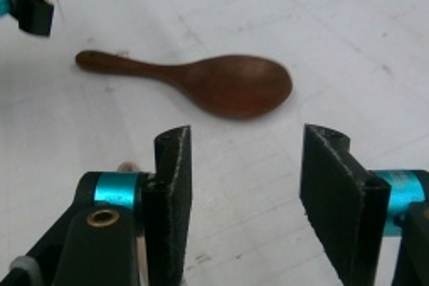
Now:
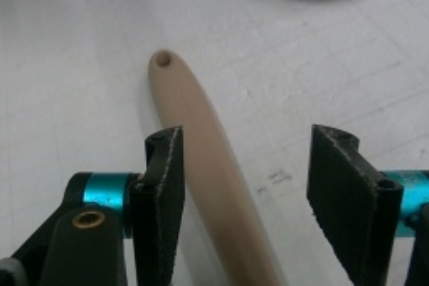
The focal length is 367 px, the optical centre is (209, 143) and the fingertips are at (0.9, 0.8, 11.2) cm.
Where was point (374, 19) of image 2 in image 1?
[277, 138]
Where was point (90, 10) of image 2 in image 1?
[74, 122]
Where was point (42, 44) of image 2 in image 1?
[36, 150]
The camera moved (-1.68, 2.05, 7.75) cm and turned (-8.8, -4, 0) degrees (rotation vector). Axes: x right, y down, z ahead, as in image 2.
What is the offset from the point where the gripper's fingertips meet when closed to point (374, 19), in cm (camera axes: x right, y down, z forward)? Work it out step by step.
In image 1: (277, 138)
Lens distortion: small
With the camera's turn undone = (277, 138) rotated by (8.8, 4, 0) degrees = (305, 81)
Shift in x = 305 − 374 = -69 px
Pixels from centre = 305 − 209 = 96 px
Depth = (focal length × move right − pixels from centre × move ahead) ÷ shift = (367 × (-1.68) − 96 × 7.75) ÷ (-69) = (-616.56 − 744) ÷ (-69) = -1360.56 ÷ (-69) = 19.7 cm
Right of the camera = (x − centre x) × depth ÷ focal length = (374 − 209) × 19.7 ÷ 367 = 8.9 cm
Down from the camera = (y − centre y) × depth ÷ focal length = (19 − 143) × 19.7 ÷ 367 = -6.7 cm
Offset = (right, down, depth) − fingertips = (8.9, -6.7, 19.7) − (0.9, 0.8, 11.2) = (8.0, -7.5, 8.5) cm
Between the fingers? no
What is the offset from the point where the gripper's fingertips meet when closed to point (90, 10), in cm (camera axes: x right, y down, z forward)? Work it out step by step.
In image 1: (74, 122)
Lens distortion: small
With the camera's turn undone = (74, 122) rotated by (8.8, 4, 0) degrees = (100, 66)
Shift in y = 66 − 10 = 56 px
Pixels from centre = 66 − 143 = -77 px
Depth = (focal length × move down − pixels from centre × move ahead) ÷ shift = (367 × 2.05 − (-77) × 7.75) ÷ 56 = (752.35 − (-596.75)) ÷ 56 = 1349.1 ÷ 56 = 24.1 cm
Right of the camera = (x − centre x) × depth ÷ focal length = (90 − 209) × 24.1 ÷ 367 = -7.8 cm
Down from the camera = (y − centre y) × depth ÷ focal length = (10 − 143) × 24.1 ÷ 367 = -8.7 cm
Offset = (right, down, depth) − fingertips = (-7.8, -8.7, 24.1) − (0.9, 0.8, 11.2) = (-8.7, -9.5, 12.9) cm
Between the fingers? no
